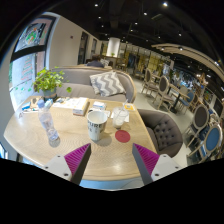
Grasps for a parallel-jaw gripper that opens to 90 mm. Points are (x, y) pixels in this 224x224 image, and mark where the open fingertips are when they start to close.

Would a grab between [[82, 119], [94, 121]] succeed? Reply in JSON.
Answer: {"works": true}

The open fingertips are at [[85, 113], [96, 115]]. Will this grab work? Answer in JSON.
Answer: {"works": false, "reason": "finger_hits_object"}

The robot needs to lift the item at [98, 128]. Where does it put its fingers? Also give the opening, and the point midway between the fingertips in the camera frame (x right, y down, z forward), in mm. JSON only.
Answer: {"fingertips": [[87, 125], [107, 125]], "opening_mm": 90, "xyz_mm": [-66, 62, 375]}

